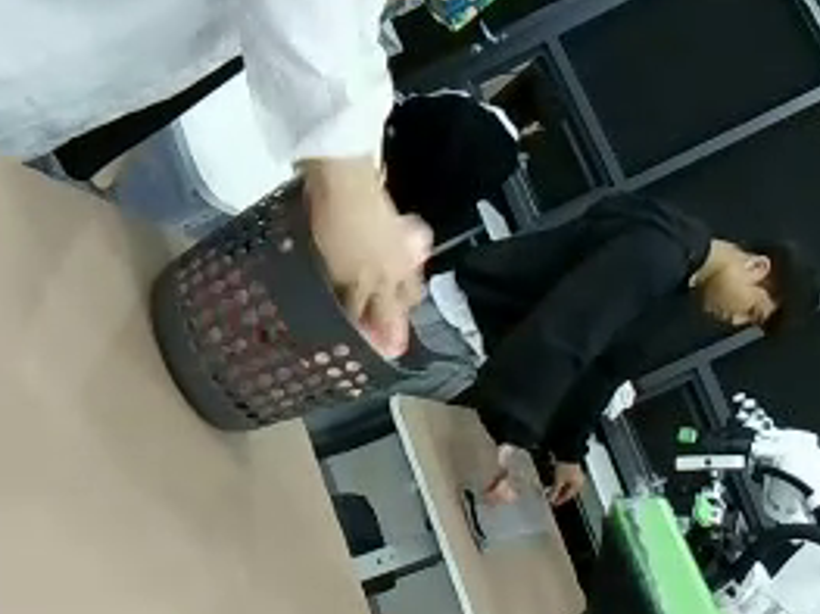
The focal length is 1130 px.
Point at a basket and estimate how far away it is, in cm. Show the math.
Position in the image: (269, 335)
Opposite edges: (208, 234), (311, 415)
Apparent size = √((311 − 208)² + (415 − 234)²) = 208 px
Physical size ≈ 20.5 cm
Depth = focal length × physical size / apparent size = 1130 × 20.5 / 208 = 111.4 cm
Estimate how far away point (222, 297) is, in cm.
106.8
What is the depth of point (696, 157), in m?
3.867
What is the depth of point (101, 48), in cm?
94.1
